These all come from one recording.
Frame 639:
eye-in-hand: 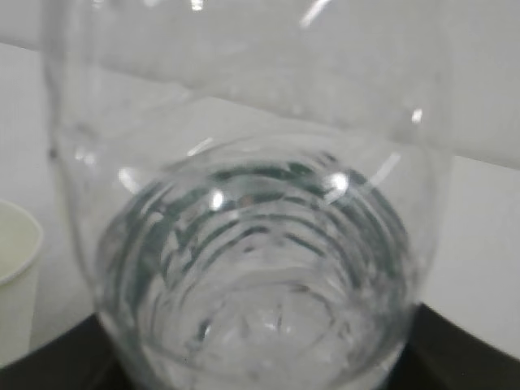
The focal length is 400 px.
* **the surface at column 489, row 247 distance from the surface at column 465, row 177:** 0.111 m
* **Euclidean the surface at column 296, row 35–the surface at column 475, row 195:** 0.251 m
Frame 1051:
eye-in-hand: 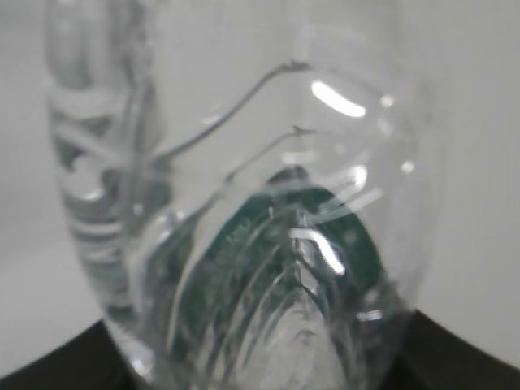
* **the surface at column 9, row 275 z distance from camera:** 0.220 m
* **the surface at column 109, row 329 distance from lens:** 0.079 m
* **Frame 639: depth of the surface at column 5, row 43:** 0.682 m
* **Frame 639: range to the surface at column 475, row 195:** 0.412 m
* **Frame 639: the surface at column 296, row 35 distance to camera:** 0.436 m
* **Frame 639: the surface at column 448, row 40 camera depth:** 0.430 m
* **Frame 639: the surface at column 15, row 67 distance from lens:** 0.602 m
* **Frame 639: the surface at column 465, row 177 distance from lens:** 0.438 m
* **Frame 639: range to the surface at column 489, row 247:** 0.350 m
